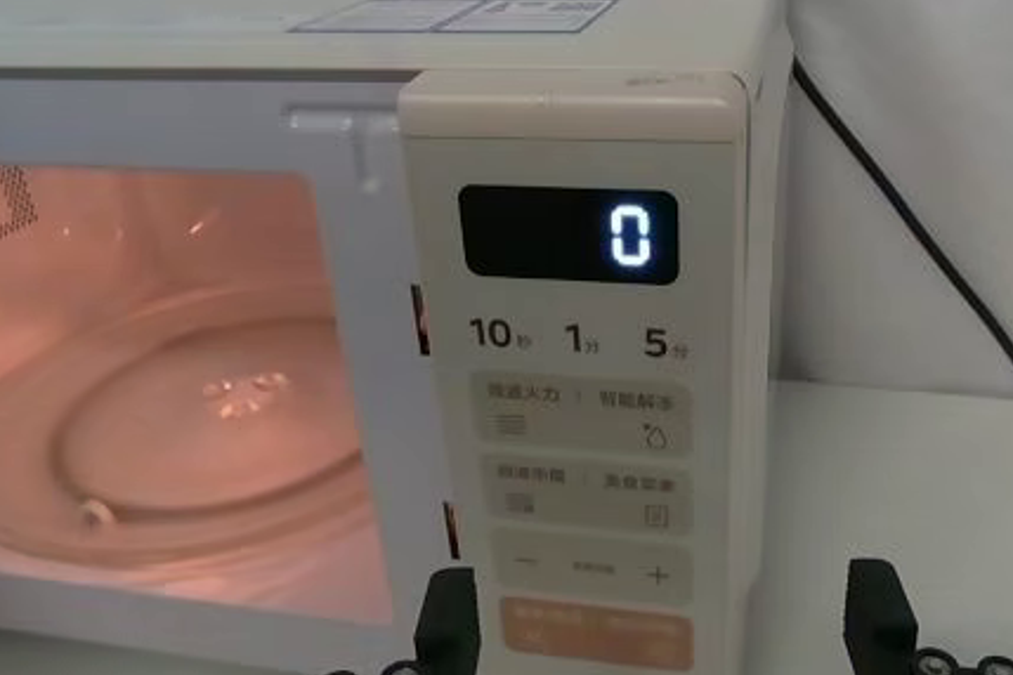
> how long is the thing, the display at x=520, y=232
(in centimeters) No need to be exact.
~5 centimetres
